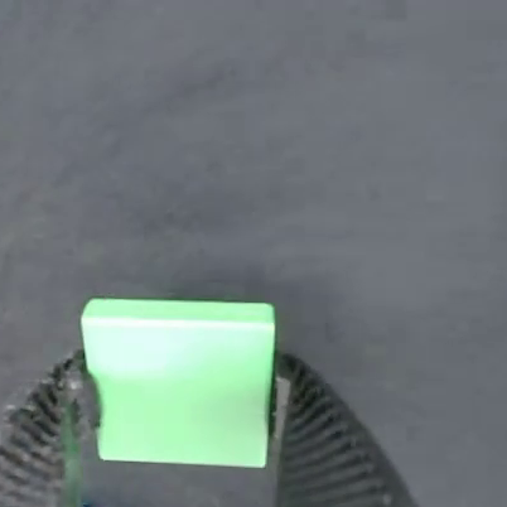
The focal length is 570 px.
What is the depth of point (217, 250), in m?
0.131
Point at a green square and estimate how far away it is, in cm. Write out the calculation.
Position in the image: (179, 384)
Endpoints: (94, 380), (272, 385)
Size in pixels = √((272 - 94)² + (385 - 380)²) = 178 px
True size ≈ 3.8 cm
Depth = focal length × true size / size in pixels = 570 × 3.8 / 178 = 12.2 cm
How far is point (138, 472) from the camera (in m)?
0.158
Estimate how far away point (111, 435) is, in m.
0.129
